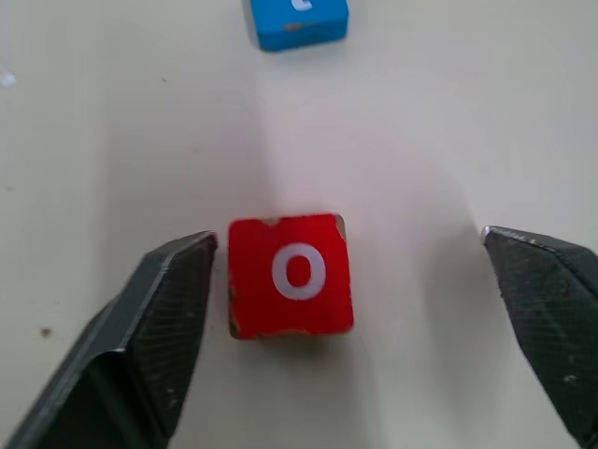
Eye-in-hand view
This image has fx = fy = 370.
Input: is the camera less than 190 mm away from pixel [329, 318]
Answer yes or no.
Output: yes
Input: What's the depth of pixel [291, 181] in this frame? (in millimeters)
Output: 114 mm
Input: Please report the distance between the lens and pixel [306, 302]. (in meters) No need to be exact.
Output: 0.09 m
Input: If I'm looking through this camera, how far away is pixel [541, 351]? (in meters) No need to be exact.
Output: 0.08 m
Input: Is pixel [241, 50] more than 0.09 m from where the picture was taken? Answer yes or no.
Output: yes
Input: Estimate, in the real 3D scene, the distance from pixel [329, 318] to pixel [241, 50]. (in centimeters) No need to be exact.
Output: 10 cm
